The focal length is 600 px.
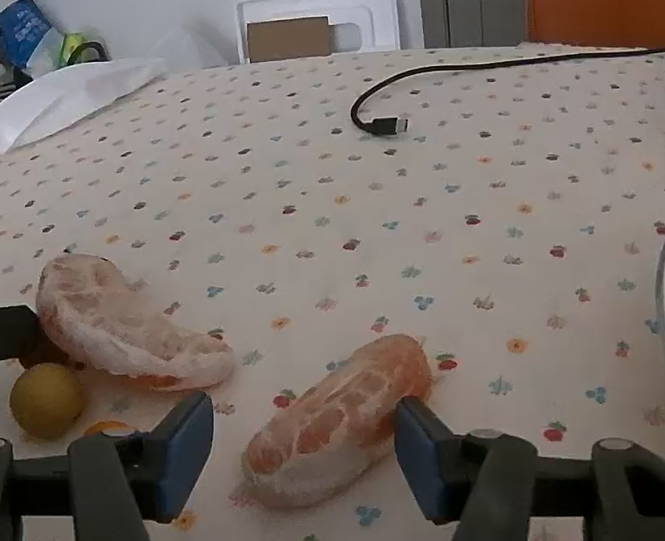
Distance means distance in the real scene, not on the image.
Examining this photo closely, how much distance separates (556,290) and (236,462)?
0.133 m

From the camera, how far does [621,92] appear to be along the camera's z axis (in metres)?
0.351

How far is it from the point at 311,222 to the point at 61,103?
0.269m

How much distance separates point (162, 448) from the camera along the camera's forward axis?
94mm

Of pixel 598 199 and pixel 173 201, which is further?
pixel 173 201

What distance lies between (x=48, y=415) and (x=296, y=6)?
157.7 centimetres

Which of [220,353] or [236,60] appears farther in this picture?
[236,60]

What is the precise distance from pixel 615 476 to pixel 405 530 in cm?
8.9

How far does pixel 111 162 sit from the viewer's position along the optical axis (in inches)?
14.45

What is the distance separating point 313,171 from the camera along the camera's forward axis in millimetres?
316

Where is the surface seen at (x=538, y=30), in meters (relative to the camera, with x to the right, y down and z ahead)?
(0.206, -0.234, 0.535)

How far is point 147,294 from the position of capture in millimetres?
252

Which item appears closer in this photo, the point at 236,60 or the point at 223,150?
the point at 223,150

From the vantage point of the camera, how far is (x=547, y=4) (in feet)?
1.728

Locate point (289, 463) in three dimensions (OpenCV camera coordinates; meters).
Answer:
(-0.011, 0.052, 0.156)

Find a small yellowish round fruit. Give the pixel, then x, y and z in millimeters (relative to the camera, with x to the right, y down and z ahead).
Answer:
(46, 400), at (-97, 45, 184)

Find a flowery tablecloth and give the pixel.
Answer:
(366, 183)

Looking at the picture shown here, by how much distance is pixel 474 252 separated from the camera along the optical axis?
0.243 meters

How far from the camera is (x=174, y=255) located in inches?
10.72
